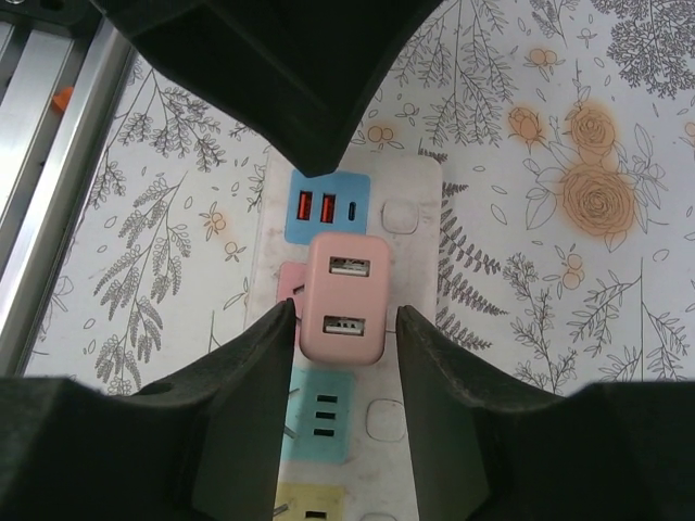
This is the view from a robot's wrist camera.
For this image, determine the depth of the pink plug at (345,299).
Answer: The pink plug at (345,299) sits about 128 mm away.
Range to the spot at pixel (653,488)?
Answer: Roughly 30 mm from the viewpoint.
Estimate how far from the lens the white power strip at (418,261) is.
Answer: I'd estimate 180 mm.
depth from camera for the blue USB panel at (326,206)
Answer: Maybe 182 mm.
